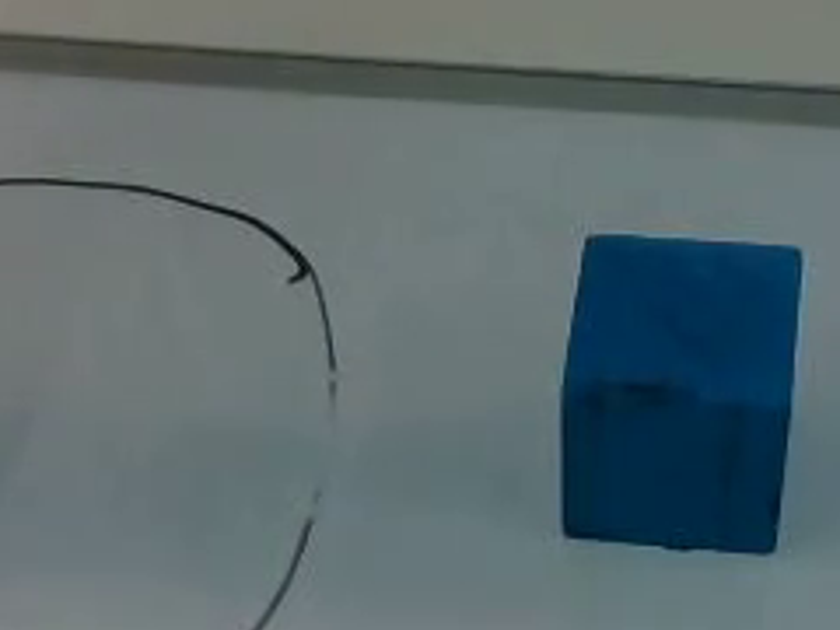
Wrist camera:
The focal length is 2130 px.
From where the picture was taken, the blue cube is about 18.0 inches away.
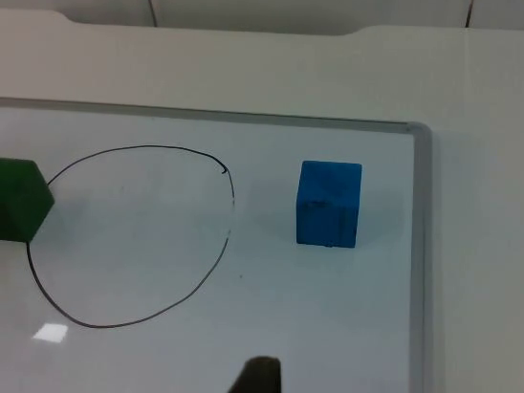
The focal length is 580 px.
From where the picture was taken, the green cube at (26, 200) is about 18.8 inches away.
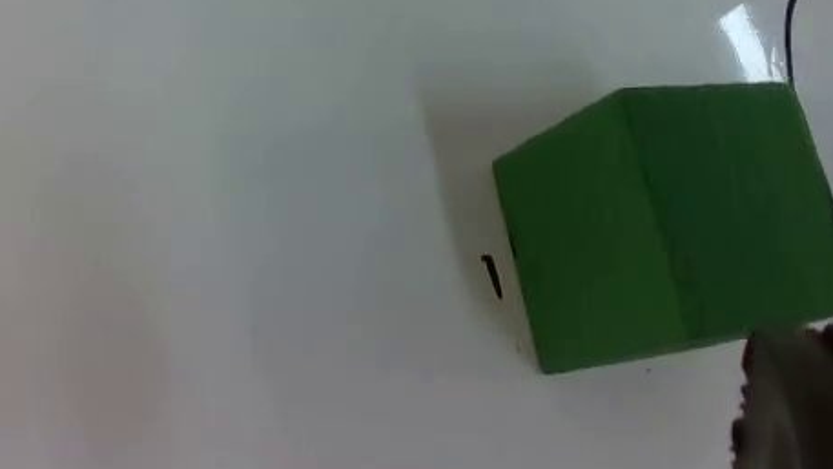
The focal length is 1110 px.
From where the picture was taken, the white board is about 9.7 inches away.
